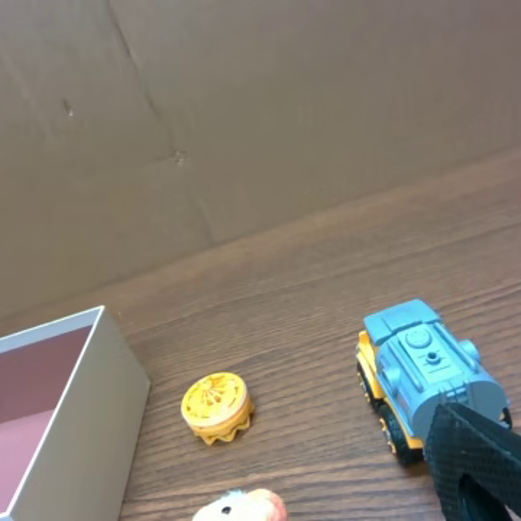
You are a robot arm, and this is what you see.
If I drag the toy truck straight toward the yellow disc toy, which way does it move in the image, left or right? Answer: Left.
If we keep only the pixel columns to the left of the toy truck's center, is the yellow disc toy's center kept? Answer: Yes.
